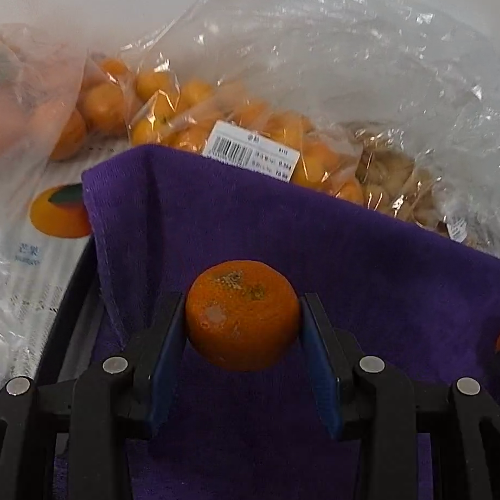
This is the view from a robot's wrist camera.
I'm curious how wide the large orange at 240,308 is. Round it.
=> approximately 4 centimetres
